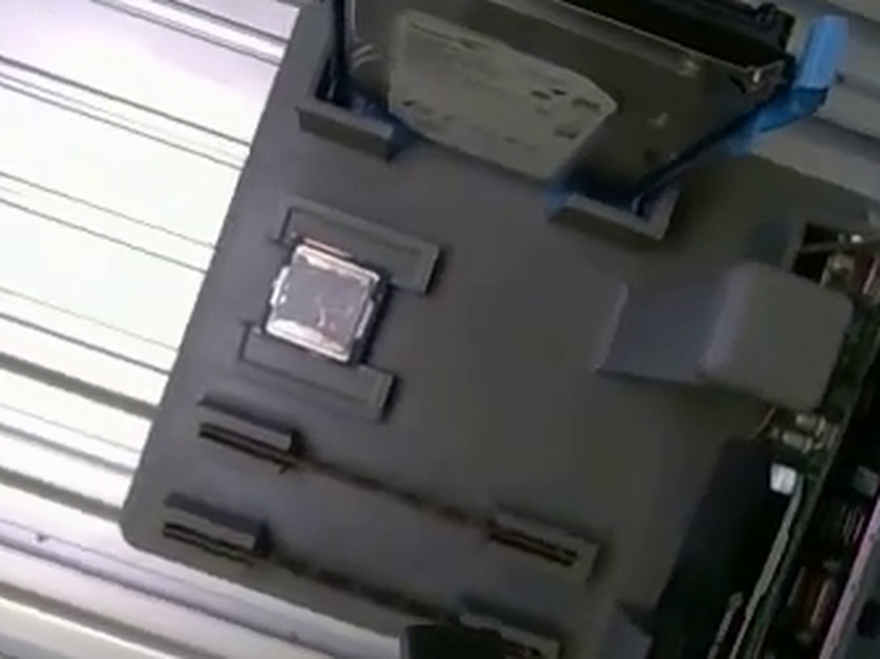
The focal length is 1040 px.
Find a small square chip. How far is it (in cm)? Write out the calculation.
Position in the image: (327, 297)
Endpoints: (273, 281), (370, 321)
Span in the image = sqrt((370 - 273)**2 + (321 - 281)**2) = 105 px
True span ~ 3.6 cm
Distance from the camera = focal length * true span / span in the image = 1040 * 3.6 / 105 = 35.7 cm
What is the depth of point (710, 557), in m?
0.315
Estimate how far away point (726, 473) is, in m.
0.333
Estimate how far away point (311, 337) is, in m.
0.354
